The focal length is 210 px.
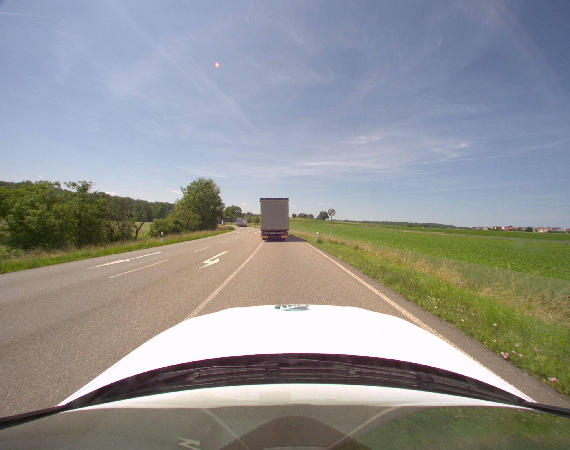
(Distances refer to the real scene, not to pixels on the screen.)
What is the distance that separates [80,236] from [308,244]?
18909 millimetres

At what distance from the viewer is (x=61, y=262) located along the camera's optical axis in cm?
905

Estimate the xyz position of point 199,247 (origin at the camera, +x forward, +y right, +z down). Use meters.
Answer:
(15.10, -6.36, 1.66)

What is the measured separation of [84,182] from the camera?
19.1m

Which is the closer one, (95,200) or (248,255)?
(248,255)

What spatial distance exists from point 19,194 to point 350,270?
2284cm

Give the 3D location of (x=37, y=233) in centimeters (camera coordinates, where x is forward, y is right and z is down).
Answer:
(1654, -1950, 71)

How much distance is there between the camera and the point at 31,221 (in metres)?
13.6

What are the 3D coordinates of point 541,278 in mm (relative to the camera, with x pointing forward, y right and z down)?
(11984, 14200, 3047)

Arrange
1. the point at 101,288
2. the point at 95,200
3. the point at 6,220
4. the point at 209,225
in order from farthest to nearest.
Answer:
the point at 209,225 > the point at 95,200 > the point at 6,220 > the point at 101,288

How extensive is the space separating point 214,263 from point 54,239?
54.7ft

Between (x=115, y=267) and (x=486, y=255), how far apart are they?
31.5m

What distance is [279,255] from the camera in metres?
10.8

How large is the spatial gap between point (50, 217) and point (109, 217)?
24.6 feet

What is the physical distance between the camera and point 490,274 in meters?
11.8

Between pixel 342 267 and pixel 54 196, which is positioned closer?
pixel 342 267

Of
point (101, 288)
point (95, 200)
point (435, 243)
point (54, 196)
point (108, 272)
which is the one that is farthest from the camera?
point (435, 243)

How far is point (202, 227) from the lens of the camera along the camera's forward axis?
53164mm

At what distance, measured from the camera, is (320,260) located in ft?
30.2

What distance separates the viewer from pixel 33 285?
5520 millimetres

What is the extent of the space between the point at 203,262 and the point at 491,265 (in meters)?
22.3

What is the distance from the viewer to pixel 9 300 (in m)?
4.43

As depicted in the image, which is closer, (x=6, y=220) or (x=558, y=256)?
(x=6, y=220)
